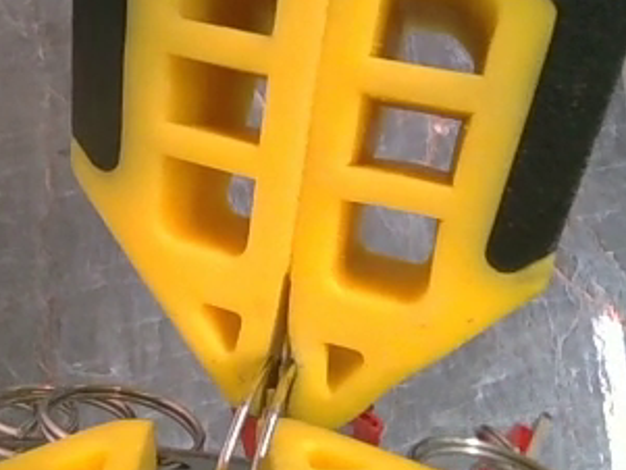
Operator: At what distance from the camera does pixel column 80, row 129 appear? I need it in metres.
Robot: About 0.085 metres.
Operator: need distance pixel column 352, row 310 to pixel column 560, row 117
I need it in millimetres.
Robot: About 29 millimetres.
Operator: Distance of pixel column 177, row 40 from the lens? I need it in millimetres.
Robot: About 78 millimetres.
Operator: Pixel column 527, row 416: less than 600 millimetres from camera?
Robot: Yes.
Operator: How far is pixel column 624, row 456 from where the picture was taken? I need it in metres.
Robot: About 0.288 metres.
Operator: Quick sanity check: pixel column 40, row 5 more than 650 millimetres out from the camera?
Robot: No.
